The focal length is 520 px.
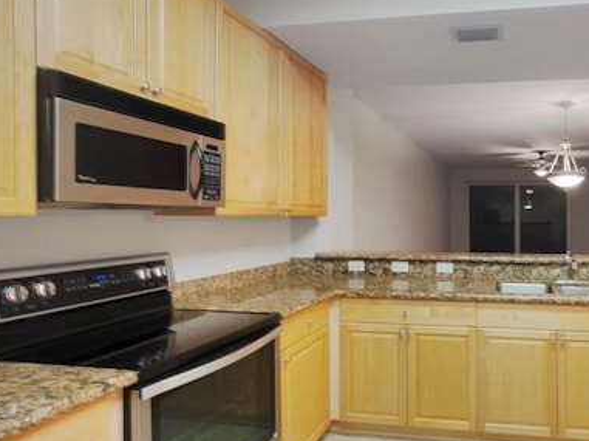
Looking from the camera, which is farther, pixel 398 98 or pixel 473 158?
pixel 473 158

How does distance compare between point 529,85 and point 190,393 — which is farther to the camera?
point 529,85

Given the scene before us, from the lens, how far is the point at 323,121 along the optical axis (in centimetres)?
352

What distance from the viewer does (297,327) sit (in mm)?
2528

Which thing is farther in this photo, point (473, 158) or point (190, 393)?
point (473, 158)

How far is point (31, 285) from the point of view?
175cm

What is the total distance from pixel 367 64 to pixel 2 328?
2.40m

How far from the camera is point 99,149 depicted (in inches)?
66.4

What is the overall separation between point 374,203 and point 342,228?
1.61 meters

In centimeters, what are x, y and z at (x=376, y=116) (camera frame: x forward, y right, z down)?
(552, 88, -107)

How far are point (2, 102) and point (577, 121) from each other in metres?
5.70

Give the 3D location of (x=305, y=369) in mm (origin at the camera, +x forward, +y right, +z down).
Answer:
(2635, 61, 760)

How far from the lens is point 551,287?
315 centimetres

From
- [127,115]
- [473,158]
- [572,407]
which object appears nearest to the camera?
[127,115]

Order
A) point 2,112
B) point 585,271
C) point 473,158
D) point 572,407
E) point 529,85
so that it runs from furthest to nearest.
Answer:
point 473,158 > point 529,85 > point 585,271 > point 572,407 > point 2,112

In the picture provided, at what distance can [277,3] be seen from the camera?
272 centimetres

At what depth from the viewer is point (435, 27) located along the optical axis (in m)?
2.58

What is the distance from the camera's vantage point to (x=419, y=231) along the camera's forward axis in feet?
24.9

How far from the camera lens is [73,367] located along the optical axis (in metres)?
1.46

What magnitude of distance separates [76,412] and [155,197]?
2.74 feet

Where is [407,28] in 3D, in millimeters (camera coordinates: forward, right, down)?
(2623, 569, -944)

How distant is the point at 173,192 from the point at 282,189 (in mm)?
1005

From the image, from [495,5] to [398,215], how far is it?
164 inches
